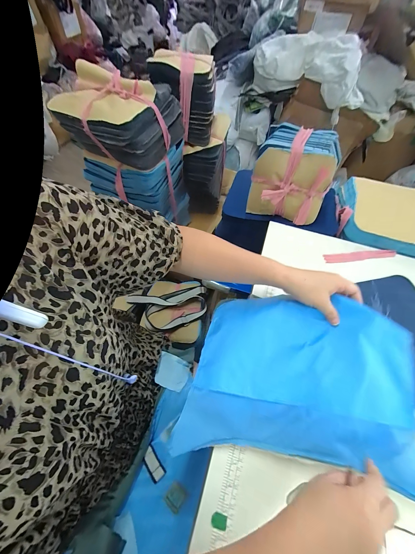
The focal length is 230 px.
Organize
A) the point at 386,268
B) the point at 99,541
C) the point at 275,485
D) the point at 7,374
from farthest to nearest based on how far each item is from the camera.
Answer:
the point at 386,268, the point at 99,541, the point at 275,485, the point at 7,374

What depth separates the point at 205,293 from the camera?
101.3 cm

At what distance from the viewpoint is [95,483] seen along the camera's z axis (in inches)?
13.76

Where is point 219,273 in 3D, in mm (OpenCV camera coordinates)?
(21, -6, 410)

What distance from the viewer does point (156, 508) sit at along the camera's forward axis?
0.416 m

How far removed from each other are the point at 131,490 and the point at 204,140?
93.1cm

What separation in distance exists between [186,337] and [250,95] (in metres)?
1.747

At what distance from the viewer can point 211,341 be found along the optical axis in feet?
1.269

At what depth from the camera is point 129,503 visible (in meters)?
0.402

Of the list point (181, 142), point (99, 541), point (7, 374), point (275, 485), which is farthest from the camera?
point (181, 142)

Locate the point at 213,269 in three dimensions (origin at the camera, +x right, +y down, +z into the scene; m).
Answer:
(0.010, -0.013, 0.408)

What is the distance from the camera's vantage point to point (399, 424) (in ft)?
1.031

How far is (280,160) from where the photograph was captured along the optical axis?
0.520 m

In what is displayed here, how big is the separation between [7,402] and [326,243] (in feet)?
2.019

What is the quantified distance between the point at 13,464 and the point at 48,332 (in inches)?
4.33

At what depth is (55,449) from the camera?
230mm

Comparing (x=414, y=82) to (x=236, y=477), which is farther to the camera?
(x=414, y=82)

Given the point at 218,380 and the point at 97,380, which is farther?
the point at 218,380

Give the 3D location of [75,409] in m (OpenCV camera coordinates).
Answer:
(-0.151, 0.151, 0.262)

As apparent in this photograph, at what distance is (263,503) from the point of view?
0.995ft

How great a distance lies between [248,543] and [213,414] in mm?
125

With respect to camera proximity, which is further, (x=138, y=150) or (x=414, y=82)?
(x=414, y=82)

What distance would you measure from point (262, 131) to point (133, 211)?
1.777 meters
